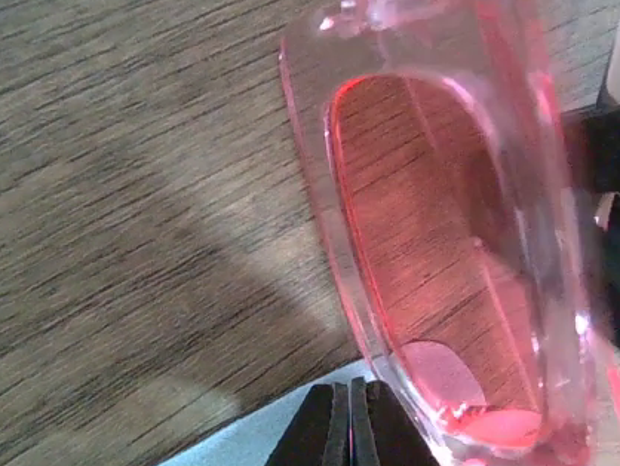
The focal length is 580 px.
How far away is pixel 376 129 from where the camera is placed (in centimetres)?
9.2

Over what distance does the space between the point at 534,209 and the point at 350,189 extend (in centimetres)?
2.9

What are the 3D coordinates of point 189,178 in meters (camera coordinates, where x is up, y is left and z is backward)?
(0.008, 0.017, -0.083)

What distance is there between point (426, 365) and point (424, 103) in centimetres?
4.7

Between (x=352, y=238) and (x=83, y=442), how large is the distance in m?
0.05

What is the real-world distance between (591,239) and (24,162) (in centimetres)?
7.7

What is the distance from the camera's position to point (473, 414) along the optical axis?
0.361ft

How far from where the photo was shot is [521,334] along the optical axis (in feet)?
0.37

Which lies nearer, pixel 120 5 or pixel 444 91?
pixel 120 5

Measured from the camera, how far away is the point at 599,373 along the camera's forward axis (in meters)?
0.12

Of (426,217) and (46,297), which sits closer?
(46,297)

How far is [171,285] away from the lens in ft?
0.28

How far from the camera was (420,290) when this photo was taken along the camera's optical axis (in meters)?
0.10

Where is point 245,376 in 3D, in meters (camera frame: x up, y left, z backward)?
(-0.022, 0.010, -0.092)

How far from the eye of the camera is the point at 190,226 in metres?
0.08

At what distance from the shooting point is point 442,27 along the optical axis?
3.67 inches

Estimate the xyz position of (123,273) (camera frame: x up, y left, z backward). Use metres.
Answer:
(-0.006, 0.025, -0.082)

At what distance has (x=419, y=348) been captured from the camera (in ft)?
0.34

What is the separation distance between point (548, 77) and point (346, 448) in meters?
0.07
